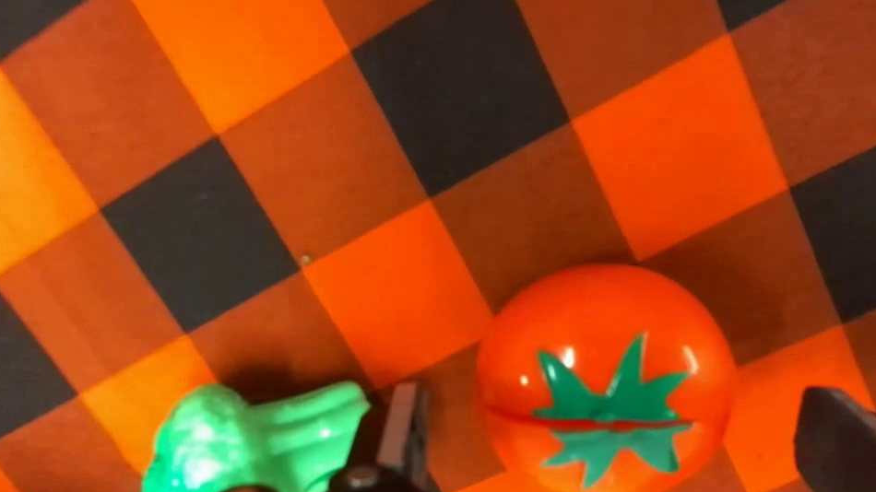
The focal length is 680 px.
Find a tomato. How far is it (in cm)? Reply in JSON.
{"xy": [605, 365], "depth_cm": 14.1}
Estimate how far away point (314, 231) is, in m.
0.180
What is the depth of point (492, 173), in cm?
17.1
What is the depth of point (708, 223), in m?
0.171
